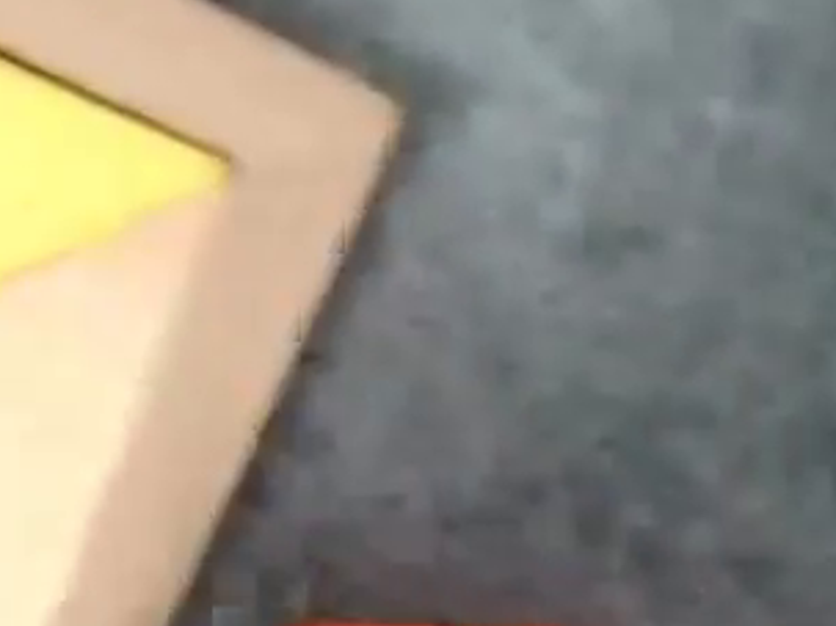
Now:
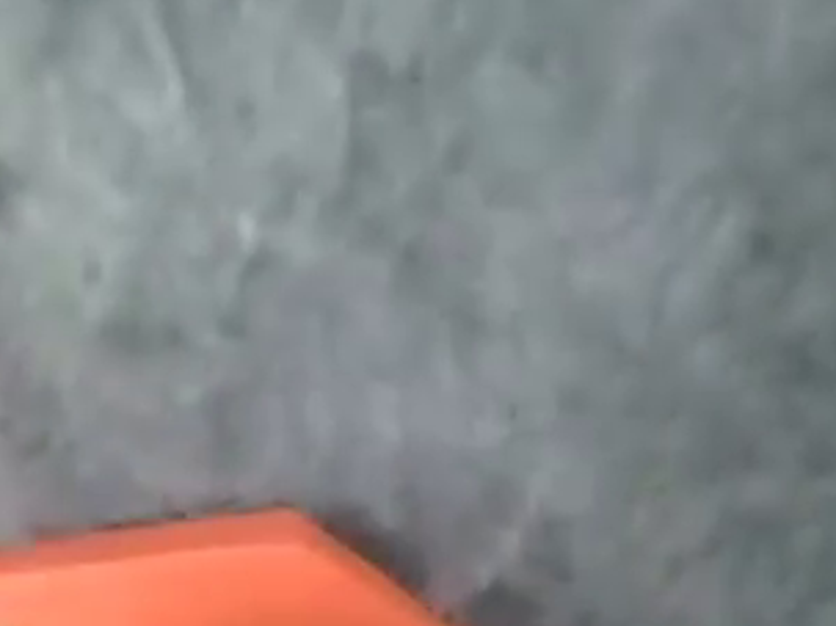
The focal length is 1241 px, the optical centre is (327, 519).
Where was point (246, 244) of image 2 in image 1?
[713, 130]
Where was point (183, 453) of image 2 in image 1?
[642, 356]
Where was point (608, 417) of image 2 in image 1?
out of view
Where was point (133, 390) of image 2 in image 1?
[592, 296]
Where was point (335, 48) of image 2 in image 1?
out of view
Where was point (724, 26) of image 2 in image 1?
out of view
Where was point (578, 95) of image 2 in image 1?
out of view
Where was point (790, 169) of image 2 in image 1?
out of view
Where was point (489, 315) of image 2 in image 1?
out of view
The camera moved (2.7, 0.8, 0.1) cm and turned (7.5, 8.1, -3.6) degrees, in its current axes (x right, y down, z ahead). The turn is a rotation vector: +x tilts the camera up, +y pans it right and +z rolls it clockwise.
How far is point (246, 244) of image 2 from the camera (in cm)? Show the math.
Same point in image 1: (713, 130)
Lens distortion: small
Without the rotation = (713, 130) rotated by (-7.5, -8.1, 3.6) degrees = (536, 330)
Shift in x = 536 - 246 = 290 px
Pixels from centre = 536 - 327 = 209 px
Depth = (focal length * move right - pixels from centre * move ahead) / shift = (1241 * 2.7 - 209 * 0.1) / 290 = (3350.7 - 20.9) / 290 = 3329.8 / 290 = 11.5 cm
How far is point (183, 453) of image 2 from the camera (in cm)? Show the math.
Same point in image 1: (642, 356)
Lens distortion: small
Without the rotation = (642, 356) rotated by (-7.5, -8.1, 3.6) degrees = (463, 536)
Shift in x = 463 - 183 = 280 px
Pixels from centre = 463 - 327 = 136 px
Depth = (focal length * move right - pixels from centre * move ahead) / shift = (1241 * 2.7 - 136 * 0.1) / 280 = (3350.7 - 13.6) / 280 = 3337.1 / 280 = 11.9 cm
